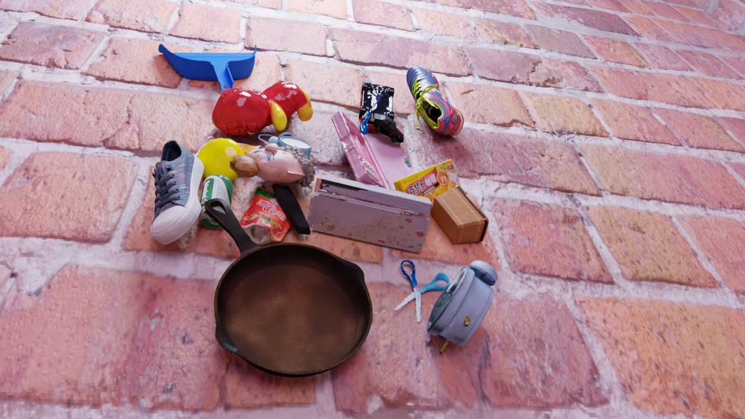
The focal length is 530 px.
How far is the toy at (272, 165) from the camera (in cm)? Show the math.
Edge pixels: (232, 157), (314, 172)
Actual size ≈ 15.5 cm
Apparent size = √((314 − 232)² + (172 − 157)²) = 83 px
Distance from the camera = focal length × actual size ÷ apparent size = 530 × 15.5 ÷ 83 = 99.0 cm
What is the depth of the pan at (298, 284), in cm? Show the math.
Edge pixels: (205, 203), (360, 347)
Actual size ≈ 32.2 cm
Apparent size = √((360 − 205)² + (347 − 203)²) = 212 px
Distance from the camera = focal length × actual size ÷ apparent size = 530 × 32.2 ÷ 212 = 80.5 cm
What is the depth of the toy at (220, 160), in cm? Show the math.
Edge pixels: (196, 153), (244, 153)
Actual size ≈ 9.1 cm
Apparent size = 244 − 196 = 48 px
Distance from the camera = focal length × actual size ÷ apparent size = 530 × 9.1 ÷ 48 = 100.5 cm
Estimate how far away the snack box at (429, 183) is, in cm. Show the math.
Edge pixels: (395, 189), (454, 165)
Actual size ≈ 12.7 cm
Apparent size = √((454 − 395)² + (189 − 165)²) = 64 px
Distance from the camera = focal length × actual size ÷ apparent size = 530 × 12.7 ÷ 64 = 105.2 cm
